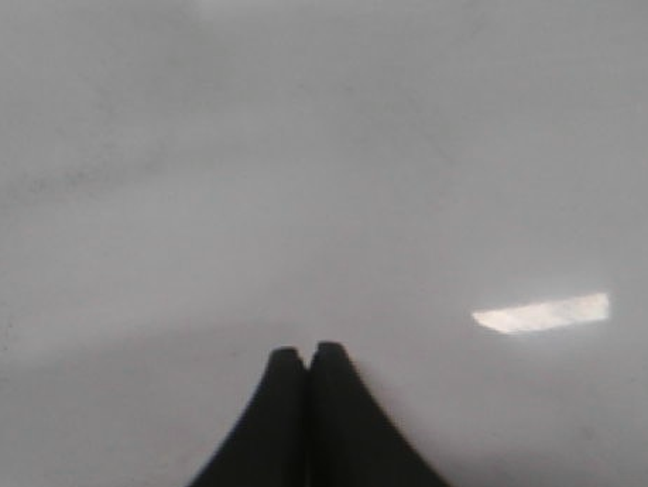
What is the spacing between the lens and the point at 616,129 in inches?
5.13

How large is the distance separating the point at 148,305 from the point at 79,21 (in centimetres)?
6.2

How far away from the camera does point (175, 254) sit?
0.14 meters

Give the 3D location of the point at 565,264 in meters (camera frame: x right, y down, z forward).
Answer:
(0.046, 0.004, 0.133)

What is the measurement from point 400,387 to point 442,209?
0.04m

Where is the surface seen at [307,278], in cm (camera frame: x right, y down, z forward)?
(-0.3, 0.7, 14.0)

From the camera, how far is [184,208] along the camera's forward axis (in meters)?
0.14

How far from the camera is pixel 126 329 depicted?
0.482 ft

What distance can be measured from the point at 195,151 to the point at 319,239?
0.104 feet

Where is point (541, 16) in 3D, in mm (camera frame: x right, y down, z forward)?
(41, -43, 131)

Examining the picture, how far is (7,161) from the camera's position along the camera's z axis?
14.9cm

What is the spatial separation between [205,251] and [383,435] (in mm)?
69

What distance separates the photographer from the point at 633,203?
131 mm

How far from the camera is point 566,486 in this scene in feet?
0.43

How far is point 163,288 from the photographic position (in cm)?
14.6

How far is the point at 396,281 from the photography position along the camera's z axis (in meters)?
0.14

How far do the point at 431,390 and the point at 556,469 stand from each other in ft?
0.09

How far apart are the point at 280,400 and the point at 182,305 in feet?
0.19
